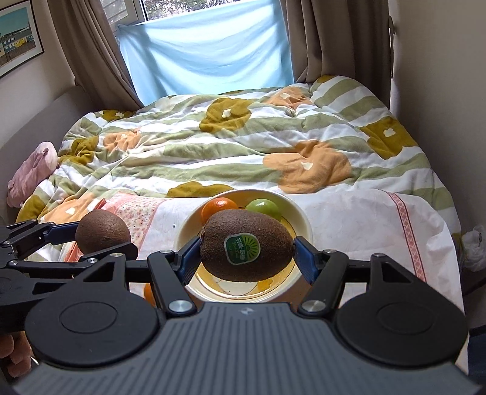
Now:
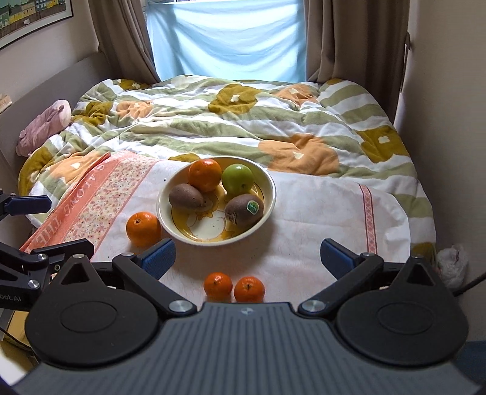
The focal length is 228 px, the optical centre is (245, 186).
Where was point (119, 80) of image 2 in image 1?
[101, 112]
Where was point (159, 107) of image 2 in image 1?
[147, 135]
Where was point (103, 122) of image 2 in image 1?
[92, 159]
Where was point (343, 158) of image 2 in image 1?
[353, 160]
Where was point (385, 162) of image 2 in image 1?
[396, 156]
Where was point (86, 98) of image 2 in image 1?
[70, 136]
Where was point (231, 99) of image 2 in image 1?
[223, 114]
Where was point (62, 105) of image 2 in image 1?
[46, 148]
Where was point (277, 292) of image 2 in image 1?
hidden
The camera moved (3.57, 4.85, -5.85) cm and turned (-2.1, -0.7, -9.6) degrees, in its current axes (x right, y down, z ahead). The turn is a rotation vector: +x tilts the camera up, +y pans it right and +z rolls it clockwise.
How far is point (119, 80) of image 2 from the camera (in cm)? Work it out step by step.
Same point in image 1: (101, 112)
Lens distortion: too large to triangulate
Depth ≈ 133.6 cm
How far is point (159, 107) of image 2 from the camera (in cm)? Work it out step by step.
Same point in image 1: (147, 135)
Lens distortion: too large to triangulate
Depth ≈ 109.9 cm
